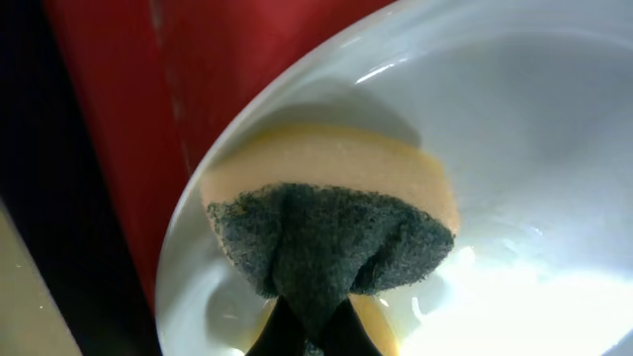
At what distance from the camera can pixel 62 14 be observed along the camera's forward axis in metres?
0.067

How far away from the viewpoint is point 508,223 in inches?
3.62

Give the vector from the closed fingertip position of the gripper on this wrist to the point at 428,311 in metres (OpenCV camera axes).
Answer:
(0.037, 0.009, 0.009)

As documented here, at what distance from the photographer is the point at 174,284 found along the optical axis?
9.4 cm

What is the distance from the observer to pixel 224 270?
3.68 inches

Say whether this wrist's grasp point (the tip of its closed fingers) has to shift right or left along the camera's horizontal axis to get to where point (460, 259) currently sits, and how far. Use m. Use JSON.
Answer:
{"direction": "right", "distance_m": 0.044}

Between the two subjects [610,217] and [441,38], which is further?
[610,217]

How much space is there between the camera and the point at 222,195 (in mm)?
76

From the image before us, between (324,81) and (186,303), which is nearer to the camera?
(324,81)

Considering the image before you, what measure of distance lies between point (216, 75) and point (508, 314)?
0.383 feet

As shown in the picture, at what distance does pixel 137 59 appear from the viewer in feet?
0.242

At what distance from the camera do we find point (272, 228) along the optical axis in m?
0.078

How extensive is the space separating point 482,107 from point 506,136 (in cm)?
1.2

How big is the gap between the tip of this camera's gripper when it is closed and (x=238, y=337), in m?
0.035

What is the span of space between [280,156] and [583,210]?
3.45 inches

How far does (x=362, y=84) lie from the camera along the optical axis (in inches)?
2.84

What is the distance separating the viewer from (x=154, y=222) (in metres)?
0.090

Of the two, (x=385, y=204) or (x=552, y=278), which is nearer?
(x=385, y=204)

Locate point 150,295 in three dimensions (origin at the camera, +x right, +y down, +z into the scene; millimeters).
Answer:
(-54, 37, 102)

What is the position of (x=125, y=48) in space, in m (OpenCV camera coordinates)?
(-0.044, -0.029, 0.072)

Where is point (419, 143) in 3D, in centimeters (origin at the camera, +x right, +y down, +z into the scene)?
(2.6, -0.9, 8.1)

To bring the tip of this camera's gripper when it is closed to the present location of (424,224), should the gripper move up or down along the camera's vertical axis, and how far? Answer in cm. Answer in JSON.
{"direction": "up", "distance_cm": 2.2}

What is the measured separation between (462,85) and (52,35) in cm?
9.1
